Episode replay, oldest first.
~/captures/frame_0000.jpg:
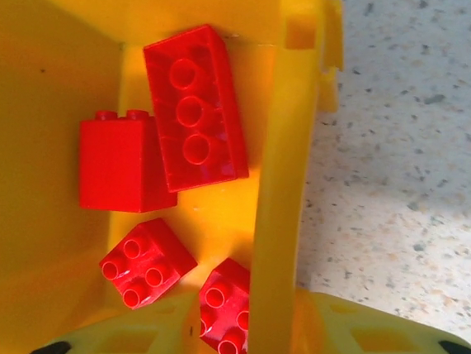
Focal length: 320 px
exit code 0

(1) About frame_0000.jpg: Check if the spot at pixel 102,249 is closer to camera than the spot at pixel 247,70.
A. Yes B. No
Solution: B.
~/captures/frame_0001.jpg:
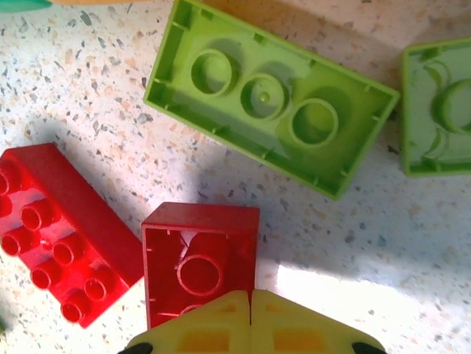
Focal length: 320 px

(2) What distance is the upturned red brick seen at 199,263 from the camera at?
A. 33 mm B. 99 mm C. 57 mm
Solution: B.
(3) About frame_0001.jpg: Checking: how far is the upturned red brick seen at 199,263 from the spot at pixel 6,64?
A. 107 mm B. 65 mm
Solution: A.
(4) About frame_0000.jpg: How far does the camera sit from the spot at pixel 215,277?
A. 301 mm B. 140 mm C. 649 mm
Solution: B.
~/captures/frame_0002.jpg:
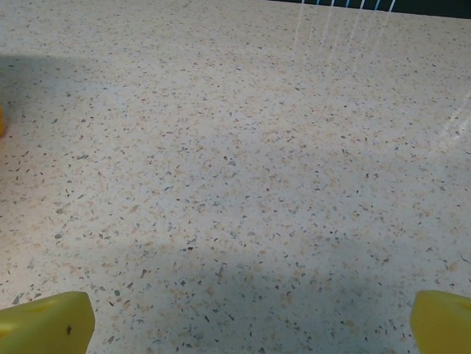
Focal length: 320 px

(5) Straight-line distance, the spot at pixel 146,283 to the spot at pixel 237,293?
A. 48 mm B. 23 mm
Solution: A.
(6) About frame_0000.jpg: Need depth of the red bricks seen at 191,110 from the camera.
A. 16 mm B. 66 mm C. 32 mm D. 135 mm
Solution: D.
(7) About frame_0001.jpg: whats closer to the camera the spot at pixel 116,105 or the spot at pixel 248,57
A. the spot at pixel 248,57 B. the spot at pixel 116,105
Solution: A.
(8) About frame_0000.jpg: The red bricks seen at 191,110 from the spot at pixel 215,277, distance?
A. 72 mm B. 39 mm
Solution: A.
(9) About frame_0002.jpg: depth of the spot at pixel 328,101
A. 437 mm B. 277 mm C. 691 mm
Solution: B.
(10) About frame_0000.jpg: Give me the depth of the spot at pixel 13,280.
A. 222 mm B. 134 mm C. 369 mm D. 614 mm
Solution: B.
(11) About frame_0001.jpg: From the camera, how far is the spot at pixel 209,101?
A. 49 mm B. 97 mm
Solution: B.
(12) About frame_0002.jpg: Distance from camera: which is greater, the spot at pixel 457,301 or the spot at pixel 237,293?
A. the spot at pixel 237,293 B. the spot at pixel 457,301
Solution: A.
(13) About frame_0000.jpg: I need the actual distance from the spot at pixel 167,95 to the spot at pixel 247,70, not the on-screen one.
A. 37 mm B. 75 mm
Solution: A.
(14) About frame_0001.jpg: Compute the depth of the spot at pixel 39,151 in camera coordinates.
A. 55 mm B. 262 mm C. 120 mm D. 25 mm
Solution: C.
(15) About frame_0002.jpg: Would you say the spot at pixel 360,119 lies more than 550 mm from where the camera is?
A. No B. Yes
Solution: A.
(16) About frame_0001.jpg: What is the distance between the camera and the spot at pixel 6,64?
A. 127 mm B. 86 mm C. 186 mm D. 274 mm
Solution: A.
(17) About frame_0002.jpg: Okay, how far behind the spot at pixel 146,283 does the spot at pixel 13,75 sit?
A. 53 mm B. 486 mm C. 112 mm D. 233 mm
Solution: C.
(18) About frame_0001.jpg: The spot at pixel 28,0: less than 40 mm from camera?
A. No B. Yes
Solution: A.
